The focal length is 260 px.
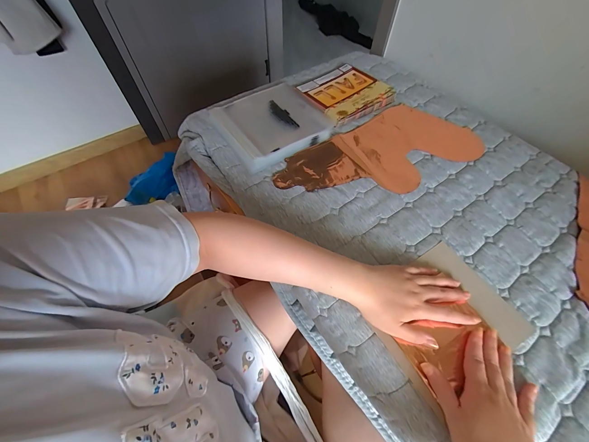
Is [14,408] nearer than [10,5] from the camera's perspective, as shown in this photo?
Yes

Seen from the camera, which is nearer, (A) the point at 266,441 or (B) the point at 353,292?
(B) the point at 353,292

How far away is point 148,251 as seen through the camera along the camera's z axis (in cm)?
27.7

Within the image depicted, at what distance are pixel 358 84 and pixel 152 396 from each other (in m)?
0.74

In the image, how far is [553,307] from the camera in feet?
1.24

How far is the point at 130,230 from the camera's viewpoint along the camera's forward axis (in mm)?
273

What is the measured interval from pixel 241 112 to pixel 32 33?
874 mm

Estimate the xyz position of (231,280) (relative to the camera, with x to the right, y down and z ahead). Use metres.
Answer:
(-0.175, 0.165, 0.713)

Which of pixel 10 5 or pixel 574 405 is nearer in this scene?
pixel 574 405

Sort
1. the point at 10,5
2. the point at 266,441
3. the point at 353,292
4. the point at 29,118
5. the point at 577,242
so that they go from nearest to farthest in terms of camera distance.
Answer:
1. the point at 353,292
2. the point at 577,242
3. the point at 266,441
4. the point at 10,5
5. the point at 29,118

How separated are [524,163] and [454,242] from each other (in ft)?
0.91

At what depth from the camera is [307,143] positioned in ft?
1.83

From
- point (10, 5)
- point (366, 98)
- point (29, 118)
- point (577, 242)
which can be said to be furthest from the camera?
point (29, 118)

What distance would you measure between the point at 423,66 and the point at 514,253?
940 millimetres

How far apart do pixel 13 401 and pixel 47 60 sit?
147.3 cm

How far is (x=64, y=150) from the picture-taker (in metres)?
1.34

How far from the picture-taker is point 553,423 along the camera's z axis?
307mm

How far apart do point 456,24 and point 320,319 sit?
3.743 feet

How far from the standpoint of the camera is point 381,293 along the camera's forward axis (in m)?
0.34

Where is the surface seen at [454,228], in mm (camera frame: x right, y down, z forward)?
(284, 14, 454)

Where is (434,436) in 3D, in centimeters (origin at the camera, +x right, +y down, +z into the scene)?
(16.8, 25.8, 30.7)

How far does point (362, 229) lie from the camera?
0.45m

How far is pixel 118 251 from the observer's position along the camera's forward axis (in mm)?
252
